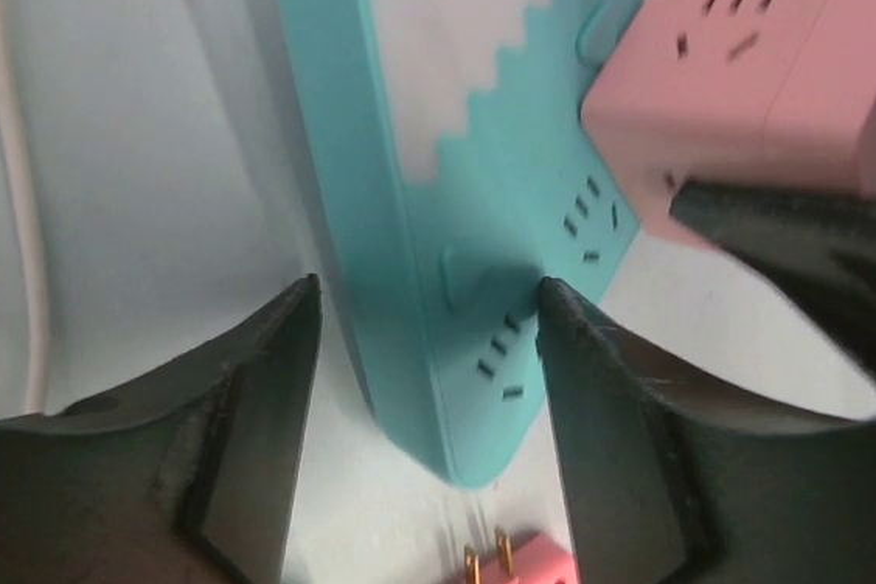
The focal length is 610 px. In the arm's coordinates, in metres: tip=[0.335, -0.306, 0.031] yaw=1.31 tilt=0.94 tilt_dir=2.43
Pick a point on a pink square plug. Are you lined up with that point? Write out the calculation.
Pink square plug: pixel (768, 64)
Spot straight below the gripper: (426, 292)
Gap right in the image ~ 0.047 m
Gap up in the image ~ 0.051 m
Image right, in the arm's axes = (cos(yaw), sin(yaw)) = (cos(1.31), sin(1.31)) = (0.258, 0.966)
Image up, in the arm's axes = (-sin(yaw), cos(yaw)) = (-0.966, 0.258)
Move = gap right * image right + gap up * image up = 0.047 * (0.258, 0.966) + 0.051 * (-0.966, 0.258) = (-0.037, 0.059) m
New position = tip + move = (0.335, -0.306) + (-0.037, 0.059) = (0.298, -0.247) m
Length of the move = sqrt((-0.037)**2 + 0.059**2) = 0.070 m
Lined up (within 0.02 m)? 0.070 >= 0.02, so no
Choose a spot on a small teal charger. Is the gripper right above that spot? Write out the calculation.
Small teal charger: pixel (448, 44)
Spot straight below the gripper: (426, 292)
Gap right in the image ~ -0.010 m (measured in the arm's xy plane; from this camera angle, the point appears right of the landing spot)
Gap up in the image ~ 0.054 m
Image right, in the arm's axes = (cos(yaw), sin(yaw)) = (cos(1.31), sin(1.31)) = (0.258, 0.966)
Image up, in the arm's axes = (-sin(yaw), cos(yaw)) = (-0.966, 0.258)
Move = gap right * image right + gap up * image up = -0.010 * (0.258, 0.966) + 0.054 * (-0.966, 0.258) = (-0.055, 0.004) m
New position = tip + move = (0.335, -0.306) + (-0.055, 0.004) = (0.280, -0.302) m
Length of the move = sqrt((-0.055)**2 + 0.004**2) = 0.055 m
Lined up (within 0.02 m)? 0.055 >= 0.02, so no
